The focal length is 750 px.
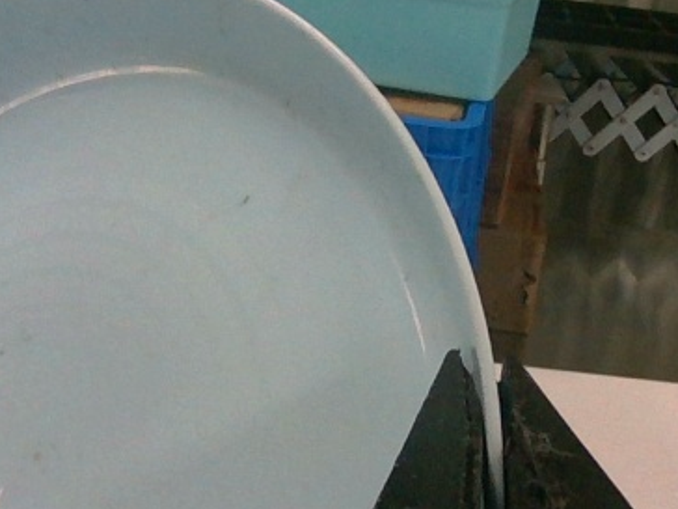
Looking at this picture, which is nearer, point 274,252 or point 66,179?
point 274,252

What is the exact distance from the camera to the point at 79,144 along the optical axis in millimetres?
147

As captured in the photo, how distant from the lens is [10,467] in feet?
0.455

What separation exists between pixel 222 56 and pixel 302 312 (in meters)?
0.047

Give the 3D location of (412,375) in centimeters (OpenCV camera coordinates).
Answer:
(1.0, 1.7, 10.3)

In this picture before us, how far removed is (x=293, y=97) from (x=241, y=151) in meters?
0.015

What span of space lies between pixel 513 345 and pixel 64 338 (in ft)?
3.483

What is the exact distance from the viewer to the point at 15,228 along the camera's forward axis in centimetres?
15.0

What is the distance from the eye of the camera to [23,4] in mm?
140

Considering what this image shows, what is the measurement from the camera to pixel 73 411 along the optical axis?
137 mm

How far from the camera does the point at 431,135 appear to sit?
24.62 inches

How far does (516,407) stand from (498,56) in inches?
23.91

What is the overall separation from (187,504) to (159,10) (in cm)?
8.3

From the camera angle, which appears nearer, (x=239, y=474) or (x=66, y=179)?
(x=239, y=474)

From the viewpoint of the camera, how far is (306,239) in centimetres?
12.3

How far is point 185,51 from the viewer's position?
135 millimetres

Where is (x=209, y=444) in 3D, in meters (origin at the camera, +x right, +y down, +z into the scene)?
(-0.020, 0.030, 0.124)

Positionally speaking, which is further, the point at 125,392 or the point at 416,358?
the point at 125,392

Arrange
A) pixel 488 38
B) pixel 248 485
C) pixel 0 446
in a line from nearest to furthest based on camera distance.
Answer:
pixel 248 485 → pixel 0 446 → pixel 488 38

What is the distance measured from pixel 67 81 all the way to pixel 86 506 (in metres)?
0.078

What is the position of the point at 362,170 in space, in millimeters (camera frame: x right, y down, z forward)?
(4, -13, 116)

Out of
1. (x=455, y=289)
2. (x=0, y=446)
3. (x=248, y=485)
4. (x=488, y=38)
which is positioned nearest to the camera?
(x=455, y=289)

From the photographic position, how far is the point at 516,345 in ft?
3.749
